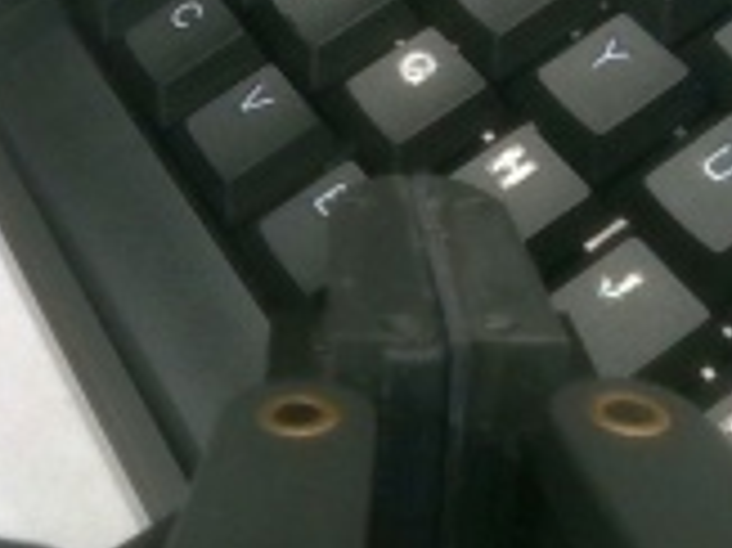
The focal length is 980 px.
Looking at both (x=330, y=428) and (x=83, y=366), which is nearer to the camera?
(x=330, y=428)

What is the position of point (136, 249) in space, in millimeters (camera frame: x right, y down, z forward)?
(-29, -3, 121)

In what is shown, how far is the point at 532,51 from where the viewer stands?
0.122 m

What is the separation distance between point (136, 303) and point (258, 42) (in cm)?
4.2

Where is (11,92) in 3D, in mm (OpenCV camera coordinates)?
(-50, -26, 134)

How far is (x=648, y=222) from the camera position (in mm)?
112

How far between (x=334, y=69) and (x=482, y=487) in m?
0.066

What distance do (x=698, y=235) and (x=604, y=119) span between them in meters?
0.018

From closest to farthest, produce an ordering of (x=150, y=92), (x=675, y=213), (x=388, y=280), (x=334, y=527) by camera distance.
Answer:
(x=334, y=527), (x=388, y=280), (x=675, y=213), (x=150, y=92)

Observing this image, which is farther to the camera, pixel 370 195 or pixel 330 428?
pixel 370 195

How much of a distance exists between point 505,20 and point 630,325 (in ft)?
0.140

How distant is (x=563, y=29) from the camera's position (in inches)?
4.83

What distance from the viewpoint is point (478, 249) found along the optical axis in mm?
85

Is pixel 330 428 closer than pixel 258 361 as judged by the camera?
Yes

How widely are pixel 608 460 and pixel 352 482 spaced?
0.055 ft

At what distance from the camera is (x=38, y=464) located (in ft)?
0.426

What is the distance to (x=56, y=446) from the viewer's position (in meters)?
0.131

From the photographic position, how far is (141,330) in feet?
0.384

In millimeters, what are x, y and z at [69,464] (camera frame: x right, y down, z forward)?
(-39, 25, 129)

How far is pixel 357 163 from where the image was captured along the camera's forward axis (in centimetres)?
12.4

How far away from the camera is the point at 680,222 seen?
4.26 inches

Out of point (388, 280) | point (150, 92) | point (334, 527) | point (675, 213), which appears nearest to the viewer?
point (334, 527)
